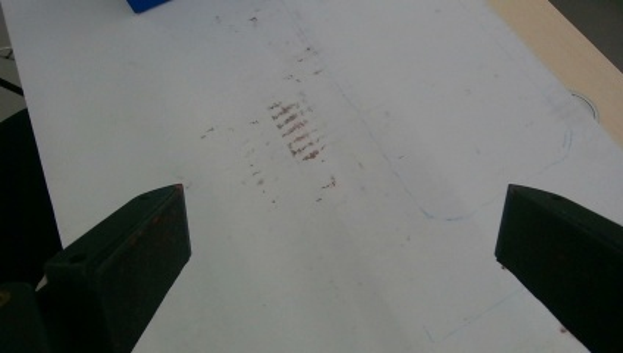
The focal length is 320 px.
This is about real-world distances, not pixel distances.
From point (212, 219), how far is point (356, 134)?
0.16 metres

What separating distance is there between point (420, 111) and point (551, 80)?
0.14 m

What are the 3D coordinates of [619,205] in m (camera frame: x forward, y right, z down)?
(0.286, 0.277, 0.026)

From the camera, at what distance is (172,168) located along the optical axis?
30.8cm

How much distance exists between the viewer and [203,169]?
30.6 centimetres

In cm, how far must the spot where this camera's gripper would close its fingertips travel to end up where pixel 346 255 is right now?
17.9

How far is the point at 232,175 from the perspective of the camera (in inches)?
11.96

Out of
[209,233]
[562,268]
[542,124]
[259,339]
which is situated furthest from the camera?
[542,124]

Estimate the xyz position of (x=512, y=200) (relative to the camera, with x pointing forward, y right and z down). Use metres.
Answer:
(0.086, 0.054, 0.007)

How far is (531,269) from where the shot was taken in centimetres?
8.1

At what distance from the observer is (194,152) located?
31.3 cm

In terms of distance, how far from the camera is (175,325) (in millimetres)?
264

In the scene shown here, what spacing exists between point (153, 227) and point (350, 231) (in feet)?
0.74

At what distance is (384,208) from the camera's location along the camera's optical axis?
29.1 centimetres

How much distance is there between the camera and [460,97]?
32.5cm

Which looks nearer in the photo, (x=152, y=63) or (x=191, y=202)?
(x=191, y=202)

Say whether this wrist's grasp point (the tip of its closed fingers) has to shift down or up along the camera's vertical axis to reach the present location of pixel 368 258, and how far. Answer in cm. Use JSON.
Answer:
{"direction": "down", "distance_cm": 6.5}

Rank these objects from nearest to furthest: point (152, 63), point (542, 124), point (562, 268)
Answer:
point (562, 268), point (542, 124), point (152, 63)

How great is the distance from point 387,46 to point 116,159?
303mm

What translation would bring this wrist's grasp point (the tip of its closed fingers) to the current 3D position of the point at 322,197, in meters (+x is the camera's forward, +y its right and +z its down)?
(0.183, 0.002, 0.014)

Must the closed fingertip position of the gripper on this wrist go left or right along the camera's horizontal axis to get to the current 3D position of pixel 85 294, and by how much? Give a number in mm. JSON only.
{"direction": "left", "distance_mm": 49}

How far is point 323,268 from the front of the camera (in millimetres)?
275

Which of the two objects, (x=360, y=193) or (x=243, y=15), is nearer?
(x=360, y=193)

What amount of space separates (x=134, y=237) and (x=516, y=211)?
0.09 metres

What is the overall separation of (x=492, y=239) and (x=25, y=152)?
499 millimetres

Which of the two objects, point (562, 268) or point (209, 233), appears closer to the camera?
point (562, 268)

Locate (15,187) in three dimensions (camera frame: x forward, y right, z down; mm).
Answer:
(361, -336, 13)
